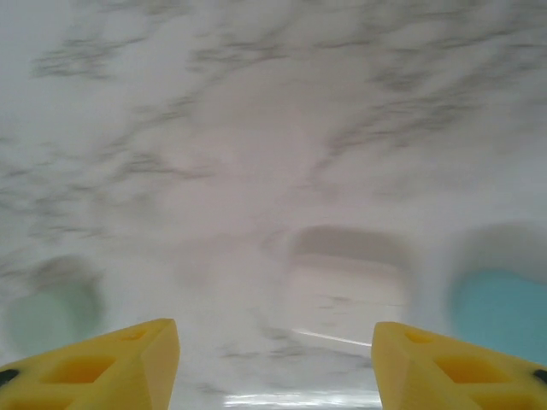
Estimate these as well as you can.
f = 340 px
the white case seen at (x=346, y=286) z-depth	14.8 cm
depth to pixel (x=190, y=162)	18.9 cm
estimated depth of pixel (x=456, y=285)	15.1 cm
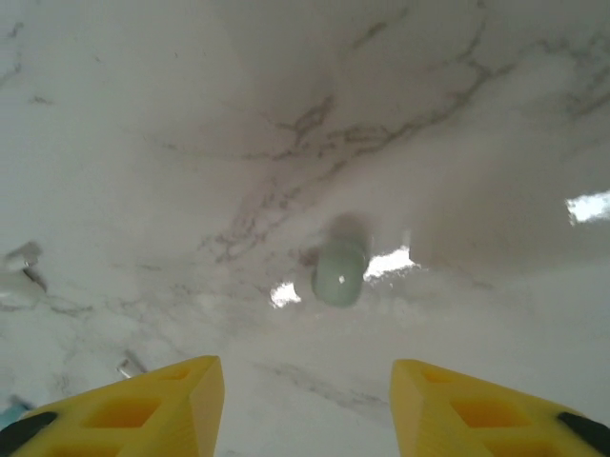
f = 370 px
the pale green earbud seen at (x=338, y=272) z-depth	10.8 cm
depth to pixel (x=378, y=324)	12.8 cm
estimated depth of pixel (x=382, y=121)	9.7 cm
